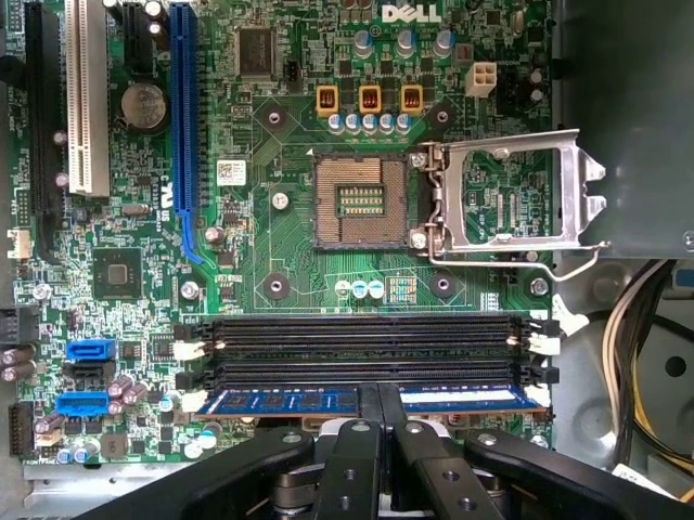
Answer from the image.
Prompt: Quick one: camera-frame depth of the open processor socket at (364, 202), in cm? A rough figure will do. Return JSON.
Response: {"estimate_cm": 19}

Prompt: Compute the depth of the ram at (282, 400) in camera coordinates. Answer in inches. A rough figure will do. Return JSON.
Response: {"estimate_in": 7}

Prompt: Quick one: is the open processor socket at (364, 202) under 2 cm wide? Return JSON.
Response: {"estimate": false}

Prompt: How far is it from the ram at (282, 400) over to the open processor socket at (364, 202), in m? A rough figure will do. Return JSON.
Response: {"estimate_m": 0.09}

